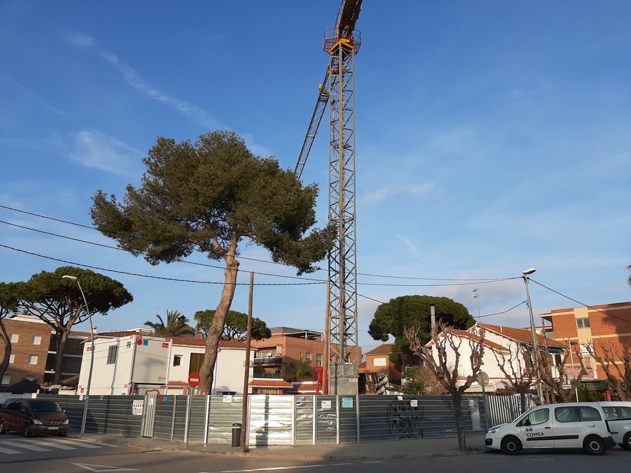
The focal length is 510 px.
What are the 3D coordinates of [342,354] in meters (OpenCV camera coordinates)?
(1.46, 6.46, 27.92)

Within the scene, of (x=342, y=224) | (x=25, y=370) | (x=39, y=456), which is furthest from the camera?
(x=25, y=370)

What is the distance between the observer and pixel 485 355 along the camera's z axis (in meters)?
43.2

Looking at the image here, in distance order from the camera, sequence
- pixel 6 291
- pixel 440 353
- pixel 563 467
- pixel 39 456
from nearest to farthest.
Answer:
1. pixel 563 467
2. pixel 39 456
3. pixel 440 353
4. pixel 6 291

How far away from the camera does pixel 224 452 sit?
17.6 meters

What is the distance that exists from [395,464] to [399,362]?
49.1m

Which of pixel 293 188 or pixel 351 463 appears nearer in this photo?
pixel 351 463

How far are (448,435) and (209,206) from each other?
52.8 ft

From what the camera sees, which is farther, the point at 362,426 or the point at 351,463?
the point at 362,426

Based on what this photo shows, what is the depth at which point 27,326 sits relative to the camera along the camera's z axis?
64688 millimetres

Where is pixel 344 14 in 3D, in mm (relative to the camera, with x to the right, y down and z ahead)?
(2081, -15780, 36250)

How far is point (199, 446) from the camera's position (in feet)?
63.6

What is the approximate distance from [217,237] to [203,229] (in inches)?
41.4

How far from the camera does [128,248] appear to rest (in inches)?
1033

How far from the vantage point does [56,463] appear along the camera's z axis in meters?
13.7

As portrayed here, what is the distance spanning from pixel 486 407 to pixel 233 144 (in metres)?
19.4

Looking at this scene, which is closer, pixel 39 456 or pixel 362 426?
pixel 39 456

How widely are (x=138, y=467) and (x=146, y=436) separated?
10.7 m

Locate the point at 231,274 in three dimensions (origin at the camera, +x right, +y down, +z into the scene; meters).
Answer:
(-4.21, 1.93, 25.62)

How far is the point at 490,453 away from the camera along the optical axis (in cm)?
1716

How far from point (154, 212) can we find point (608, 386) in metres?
37.3

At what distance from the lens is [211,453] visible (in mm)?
17672

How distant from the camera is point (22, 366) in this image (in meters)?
63.3
